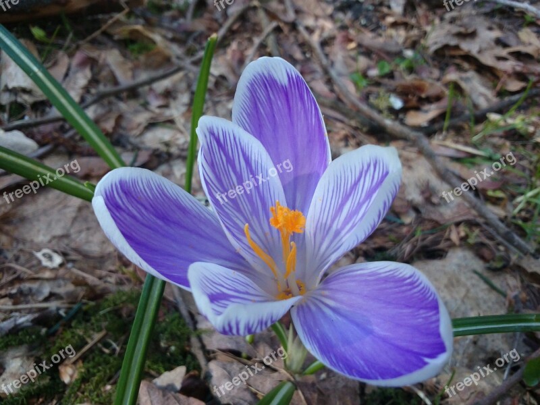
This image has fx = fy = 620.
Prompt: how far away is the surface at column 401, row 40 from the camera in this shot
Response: 0.288 m

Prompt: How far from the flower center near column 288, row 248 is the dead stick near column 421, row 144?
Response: 0.105 m

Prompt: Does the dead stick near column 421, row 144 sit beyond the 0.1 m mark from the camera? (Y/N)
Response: Y

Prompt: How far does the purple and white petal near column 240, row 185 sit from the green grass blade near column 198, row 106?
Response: 0.037 m

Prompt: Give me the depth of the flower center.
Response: 0.135 m

